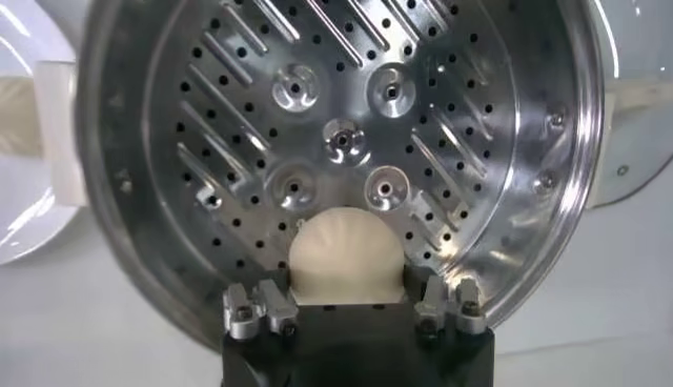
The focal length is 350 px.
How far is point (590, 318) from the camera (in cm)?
53.0
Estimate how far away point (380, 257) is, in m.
0.230
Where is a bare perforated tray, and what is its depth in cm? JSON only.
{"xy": [211, 126], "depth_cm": 25.2}
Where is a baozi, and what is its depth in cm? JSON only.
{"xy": [346, 256], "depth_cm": 22.7}
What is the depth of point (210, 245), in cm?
27.0
